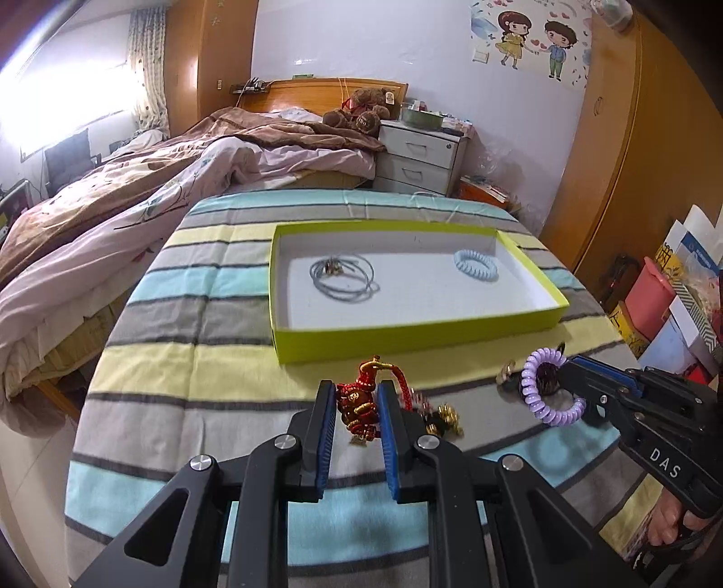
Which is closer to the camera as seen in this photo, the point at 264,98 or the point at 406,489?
the point at 406,489

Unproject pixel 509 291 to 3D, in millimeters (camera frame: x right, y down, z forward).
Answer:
(169, -28, 279)

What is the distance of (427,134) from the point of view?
105.0 cm

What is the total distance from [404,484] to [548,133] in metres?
1.838

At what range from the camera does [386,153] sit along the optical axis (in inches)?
47.10

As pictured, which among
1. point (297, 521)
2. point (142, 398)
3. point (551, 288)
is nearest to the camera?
point (297, 521)

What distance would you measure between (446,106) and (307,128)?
0.860 metres

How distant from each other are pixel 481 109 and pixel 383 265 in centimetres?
162.9

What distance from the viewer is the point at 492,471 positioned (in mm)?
64

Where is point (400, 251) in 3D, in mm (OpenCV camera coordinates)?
(47, -74, 305)

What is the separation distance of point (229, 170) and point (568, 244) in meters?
1.272

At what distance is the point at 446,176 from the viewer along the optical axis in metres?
1.153

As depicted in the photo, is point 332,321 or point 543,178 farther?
point 543,178

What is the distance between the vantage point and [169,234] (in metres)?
0.531

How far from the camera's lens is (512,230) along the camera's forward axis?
16.36 inches

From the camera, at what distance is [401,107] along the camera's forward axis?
1.186 m

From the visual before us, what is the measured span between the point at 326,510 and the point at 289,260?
22.7cm

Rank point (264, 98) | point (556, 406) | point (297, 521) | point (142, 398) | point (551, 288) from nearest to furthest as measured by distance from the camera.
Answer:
point (297, 521), point (142, 398), point (556, 406), point (551, 288), point (264, 98)

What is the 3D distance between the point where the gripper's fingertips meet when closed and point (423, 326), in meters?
0.074

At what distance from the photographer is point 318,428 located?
8.4 cm

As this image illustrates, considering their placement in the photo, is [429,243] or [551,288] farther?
[429,243]

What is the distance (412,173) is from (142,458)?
4.625 ft

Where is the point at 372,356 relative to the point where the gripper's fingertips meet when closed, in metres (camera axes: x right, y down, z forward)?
(0.010, -0.006, 0.067)

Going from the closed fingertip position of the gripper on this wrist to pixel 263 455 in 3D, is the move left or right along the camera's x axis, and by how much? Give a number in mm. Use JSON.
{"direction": "left", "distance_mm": 27}

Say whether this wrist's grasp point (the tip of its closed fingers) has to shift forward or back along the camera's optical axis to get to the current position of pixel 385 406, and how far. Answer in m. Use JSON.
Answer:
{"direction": "back", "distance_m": 0.033}

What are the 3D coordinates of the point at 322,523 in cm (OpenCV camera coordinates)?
(-1.8, 10.7, 11.4)

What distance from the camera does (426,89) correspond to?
124.8 centimetres
